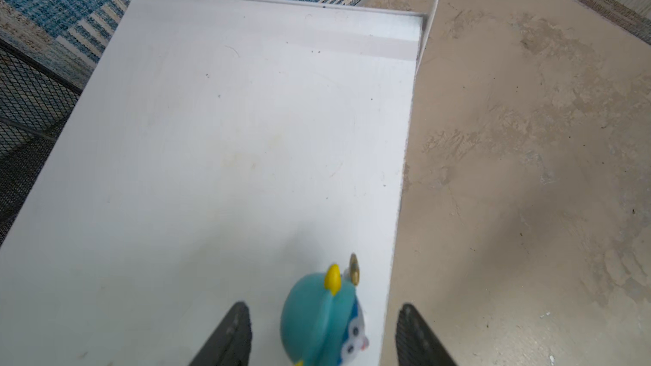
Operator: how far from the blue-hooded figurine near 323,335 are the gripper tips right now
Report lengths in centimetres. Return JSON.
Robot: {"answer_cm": 1.2}
